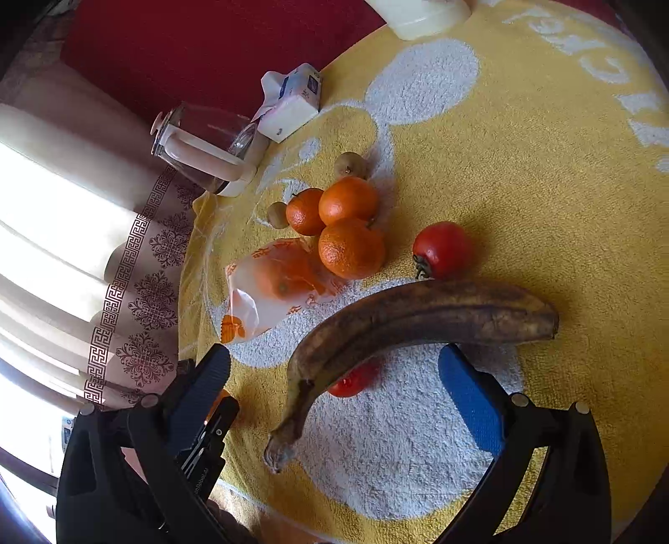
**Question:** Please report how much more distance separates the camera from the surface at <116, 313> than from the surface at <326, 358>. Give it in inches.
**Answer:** 14.5 inches behind.

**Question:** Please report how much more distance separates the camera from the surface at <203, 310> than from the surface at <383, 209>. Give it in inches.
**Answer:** 7.0 inches behind.

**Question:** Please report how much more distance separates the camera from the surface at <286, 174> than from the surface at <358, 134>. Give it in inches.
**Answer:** 2.5 inches behind.

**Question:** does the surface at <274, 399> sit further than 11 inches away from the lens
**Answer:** no

